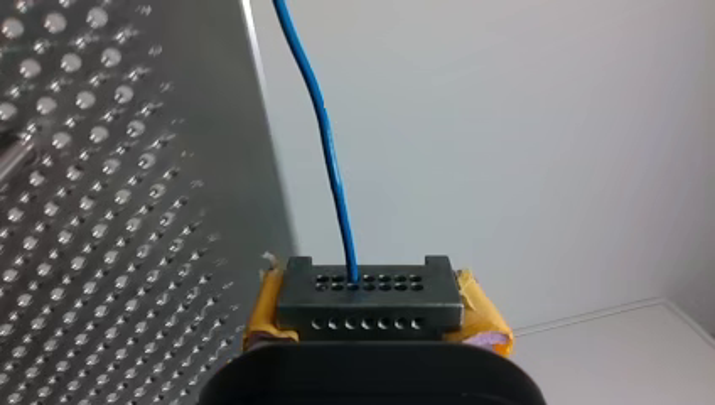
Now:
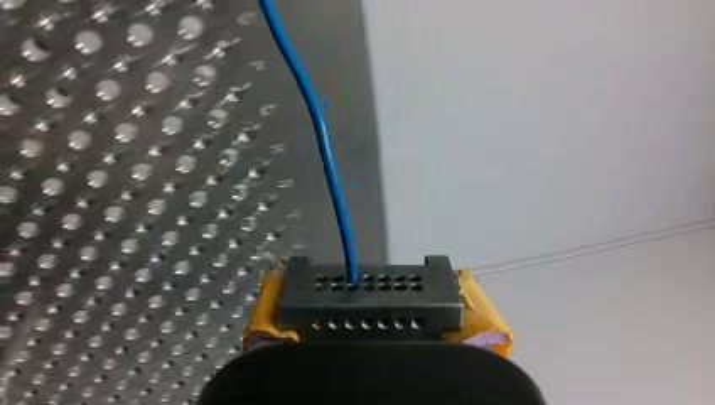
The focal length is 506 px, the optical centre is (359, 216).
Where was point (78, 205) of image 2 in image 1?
[116, 389]
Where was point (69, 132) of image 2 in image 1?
[114, 351]
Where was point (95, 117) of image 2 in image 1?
[130, 342]
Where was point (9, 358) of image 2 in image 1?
out of view
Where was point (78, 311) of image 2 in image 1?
out of view
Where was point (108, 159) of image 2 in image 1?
[137, 363]
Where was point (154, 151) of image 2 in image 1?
[165, 356]
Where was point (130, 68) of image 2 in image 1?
[153, 316]
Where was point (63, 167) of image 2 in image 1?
[108, 369]
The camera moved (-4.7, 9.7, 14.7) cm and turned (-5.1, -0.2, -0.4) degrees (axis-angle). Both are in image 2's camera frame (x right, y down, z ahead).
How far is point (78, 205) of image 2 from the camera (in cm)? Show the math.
In image 1: (116, 389)
Lens distortion: small
Corrected for the turn = (116, 389) rotated by (5.1, 0.2, 0.4) degrees = (123, 338)
Shift in y = 338 − 205 = 133 px
Pixels from centre = 338 − 216 = 122 px
Depth = (focal length × move down − pixels from centre × move ahead) ÷ shift = (506 × 9.7 − 122 × 14.7) ÷ 133 = (4908.2 − 1793.4) ÷ 133 = 3114.8 ÷ 133 = 23.4 cm
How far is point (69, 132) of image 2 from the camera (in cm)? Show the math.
In image 1: (114, 351)
Lens distortion: small
Corrected for the turn = (114, 351) rotated by (5.1, 0.2, 0.4) degrees = (120, 302)
Shift in y = 302 − 132 = 170 px
Pixels from centre = 302 − 216 = 86 px
Depth = (focal length × move down − pixels from centre × move ahead) ÷ shift = (506 × 9.7 − 86 × 14.7) ÷ 170 = (4908.2 − 1264.2) ÷ 170 = 3644 ÷ 170 = 21.4 cm
